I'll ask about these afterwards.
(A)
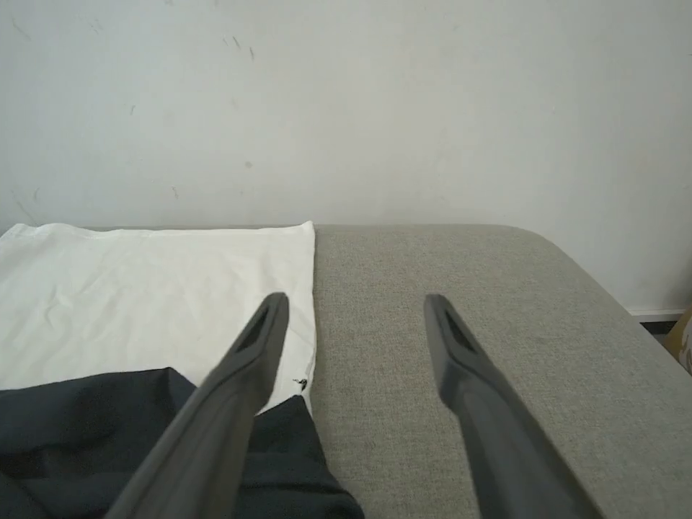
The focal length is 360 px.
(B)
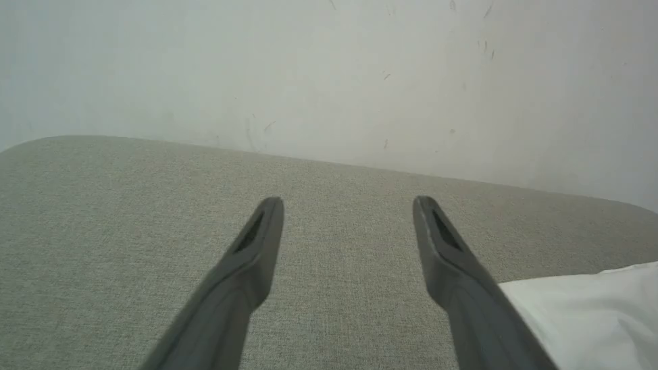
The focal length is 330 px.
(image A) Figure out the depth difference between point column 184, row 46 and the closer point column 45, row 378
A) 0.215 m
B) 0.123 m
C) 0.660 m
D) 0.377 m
A
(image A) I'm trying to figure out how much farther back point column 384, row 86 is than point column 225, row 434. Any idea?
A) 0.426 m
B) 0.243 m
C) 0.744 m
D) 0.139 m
A
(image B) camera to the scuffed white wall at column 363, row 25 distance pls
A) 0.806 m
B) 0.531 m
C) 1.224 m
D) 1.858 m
B
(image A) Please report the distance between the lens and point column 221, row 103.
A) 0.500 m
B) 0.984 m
A
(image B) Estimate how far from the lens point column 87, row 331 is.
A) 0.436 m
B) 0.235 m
B
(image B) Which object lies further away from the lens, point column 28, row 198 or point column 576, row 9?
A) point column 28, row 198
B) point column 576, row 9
B
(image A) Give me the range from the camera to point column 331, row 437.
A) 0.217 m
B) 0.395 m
A
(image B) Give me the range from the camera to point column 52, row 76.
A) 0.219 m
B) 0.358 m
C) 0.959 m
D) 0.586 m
D
